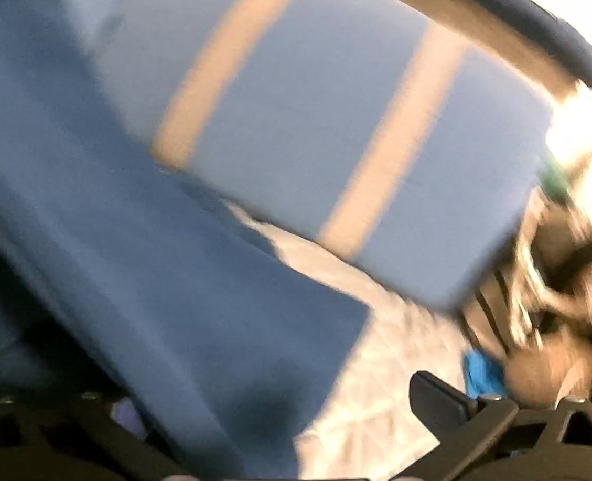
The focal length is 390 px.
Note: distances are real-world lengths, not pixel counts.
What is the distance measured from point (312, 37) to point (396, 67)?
95mm

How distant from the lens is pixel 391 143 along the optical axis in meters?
0.395

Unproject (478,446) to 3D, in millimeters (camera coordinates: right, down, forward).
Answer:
(36, 39, 62)

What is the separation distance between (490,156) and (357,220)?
0.544 feet

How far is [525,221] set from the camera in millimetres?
402

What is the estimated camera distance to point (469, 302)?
0.440 m

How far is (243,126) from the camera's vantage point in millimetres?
401

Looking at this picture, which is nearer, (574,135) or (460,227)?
(460,227)

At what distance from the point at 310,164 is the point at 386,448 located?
0.282 m

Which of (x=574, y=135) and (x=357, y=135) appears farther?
(x=574, y=135)

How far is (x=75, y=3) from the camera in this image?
1.242 feet

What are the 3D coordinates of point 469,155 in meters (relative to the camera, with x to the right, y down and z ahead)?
(0.185, -0.095, 0.385)

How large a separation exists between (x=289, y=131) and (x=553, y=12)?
15.85 inches

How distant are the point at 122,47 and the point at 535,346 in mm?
576

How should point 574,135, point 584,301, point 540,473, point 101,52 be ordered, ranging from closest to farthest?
point 540,473 → point 584,301 → point 101,52 → point 574,135

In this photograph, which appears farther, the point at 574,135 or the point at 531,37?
the point at 574,135

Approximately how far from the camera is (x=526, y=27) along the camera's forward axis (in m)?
0.405

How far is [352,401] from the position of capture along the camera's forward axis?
0.888ft

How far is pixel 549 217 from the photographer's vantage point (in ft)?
1.340

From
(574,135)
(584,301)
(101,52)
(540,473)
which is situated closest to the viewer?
(540,473)

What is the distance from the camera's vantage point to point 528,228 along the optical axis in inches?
15.54

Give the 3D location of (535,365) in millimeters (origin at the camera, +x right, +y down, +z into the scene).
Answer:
(248, 122, 331)

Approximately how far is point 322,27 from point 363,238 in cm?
24.0
